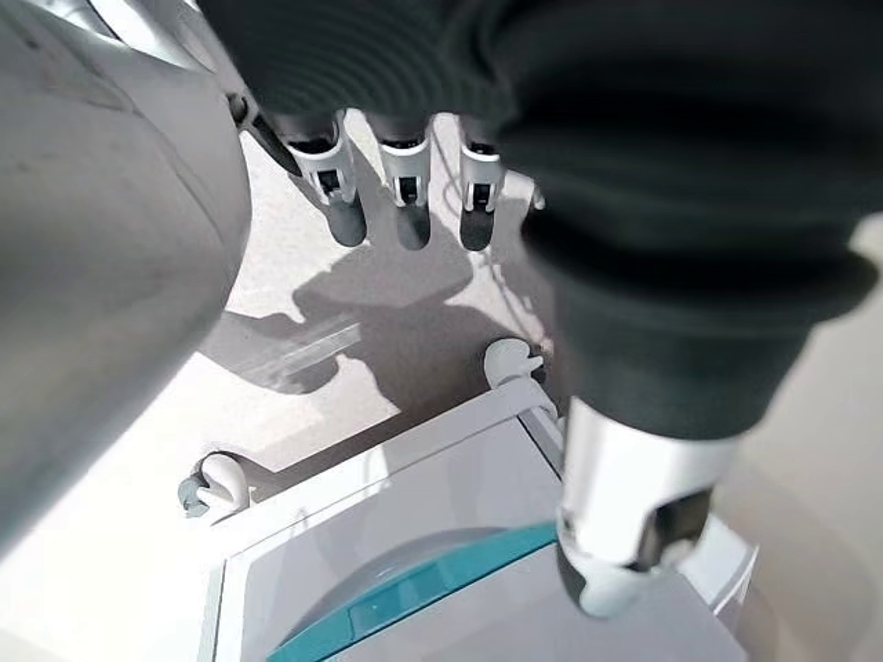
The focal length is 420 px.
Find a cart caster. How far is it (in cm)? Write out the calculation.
Location: (511, 362)
Opposite edges: (484, 367), (530, 354)
Apparent size = √((530 − 484)² + (367 − 354)²) = 48 px
Physical size ≈ 9.0 cm
Depth = focal length × physical size ÷ apparent size = 420 × 9.0 ÷ 48 = 78.8 cm
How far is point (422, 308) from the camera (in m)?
0.730
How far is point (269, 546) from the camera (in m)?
0.625
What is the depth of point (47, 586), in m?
0.821
